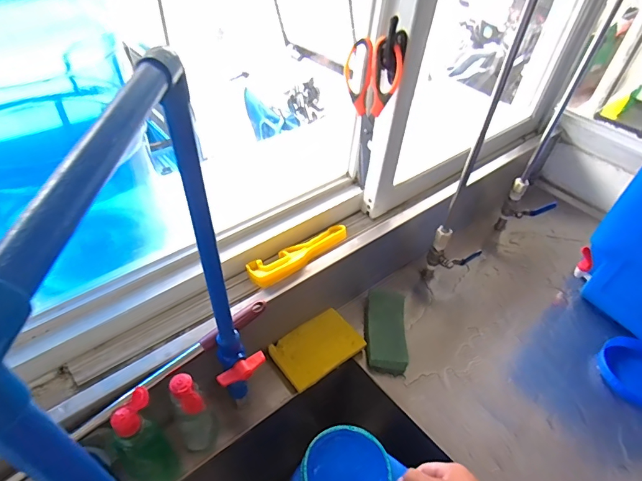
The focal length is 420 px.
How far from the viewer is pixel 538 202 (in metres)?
1.157

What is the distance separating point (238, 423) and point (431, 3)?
2.313 feet

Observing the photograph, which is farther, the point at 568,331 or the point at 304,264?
the point at 568,331

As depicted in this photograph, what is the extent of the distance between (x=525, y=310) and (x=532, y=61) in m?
0.655

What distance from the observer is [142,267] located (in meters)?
0.636

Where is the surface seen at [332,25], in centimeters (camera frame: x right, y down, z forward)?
(7.1, -129.6, 263.0)

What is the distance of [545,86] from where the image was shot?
1.048 meters

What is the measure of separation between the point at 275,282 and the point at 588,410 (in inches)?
22.11

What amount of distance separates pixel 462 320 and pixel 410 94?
42.7 centimetres

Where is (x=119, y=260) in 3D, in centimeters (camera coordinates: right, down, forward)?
(-34.9, 3.8, 71.9)

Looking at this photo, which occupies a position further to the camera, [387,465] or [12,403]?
[387,465]

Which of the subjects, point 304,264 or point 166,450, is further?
point 304,264

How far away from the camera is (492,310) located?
2.697 feet

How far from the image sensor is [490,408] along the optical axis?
0.675 m

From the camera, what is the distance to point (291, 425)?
3.374 feet

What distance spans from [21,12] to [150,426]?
554mm

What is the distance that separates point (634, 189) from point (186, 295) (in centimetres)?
74.4

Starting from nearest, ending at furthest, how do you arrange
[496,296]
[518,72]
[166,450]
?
[166,450]
[496,296]
[518,72]

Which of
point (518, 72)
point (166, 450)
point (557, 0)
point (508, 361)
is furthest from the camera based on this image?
point (518, 72)

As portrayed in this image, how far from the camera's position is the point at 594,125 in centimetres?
104.3

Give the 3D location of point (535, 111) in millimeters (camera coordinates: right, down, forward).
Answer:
(534, -318, 1066)

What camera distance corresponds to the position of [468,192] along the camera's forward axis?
992 mm

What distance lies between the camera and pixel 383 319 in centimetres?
75.8
